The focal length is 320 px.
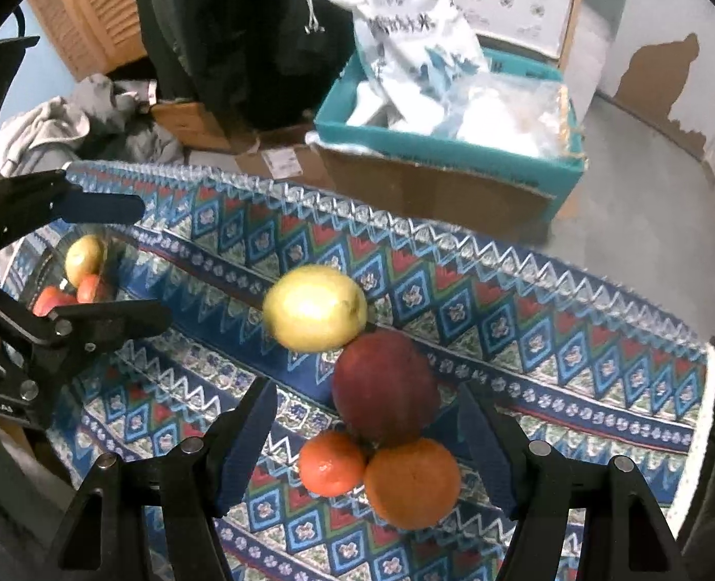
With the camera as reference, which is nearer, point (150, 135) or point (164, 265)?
point (164, 265)

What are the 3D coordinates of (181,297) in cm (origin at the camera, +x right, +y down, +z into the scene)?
(-16.8, 0.5, 26.7)

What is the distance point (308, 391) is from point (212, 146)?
921mm

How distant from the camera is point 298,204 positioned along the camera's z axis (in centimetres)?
27.7

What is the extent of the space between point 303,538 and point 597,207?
3.178 ft

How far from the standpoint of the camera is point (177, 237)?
28.1 centimetres

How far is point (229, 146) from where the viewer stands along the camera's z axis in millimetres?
828

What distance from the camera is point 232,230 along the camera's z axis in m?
0.286

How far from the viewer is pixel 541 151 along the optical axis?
1.050 ft

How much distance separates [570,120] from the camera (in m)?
0.310

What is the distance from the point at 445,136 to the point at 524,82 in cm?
13.3

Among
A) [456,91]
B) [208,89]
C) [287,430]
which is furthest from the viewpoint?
[208,89]

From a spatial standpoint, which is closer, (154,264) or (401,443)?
(401,443)

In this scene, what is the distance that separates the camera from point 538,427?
201 millimetres

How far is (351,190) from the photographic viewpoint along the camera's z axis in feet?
1.587

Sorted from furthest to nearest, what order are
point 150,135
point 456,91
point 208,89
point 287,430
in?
point 150,135, point 208,89, point 456,91, point 287,430

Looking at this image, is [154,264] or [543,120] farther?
[543,120]

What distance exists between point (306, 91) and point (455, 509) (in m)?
0.781

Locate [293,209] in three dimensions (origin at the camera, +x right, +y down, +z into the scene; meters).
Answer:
(-0.058, -0.073, 0.277)

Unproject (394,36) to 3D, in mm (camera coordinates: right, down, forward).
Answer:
(44, -325, 304)

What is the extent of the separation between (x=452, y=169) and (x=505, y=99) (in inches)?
4.88

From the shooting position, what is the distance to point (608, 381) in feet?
0.638

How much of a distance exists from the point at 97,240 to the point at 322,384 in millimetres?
322
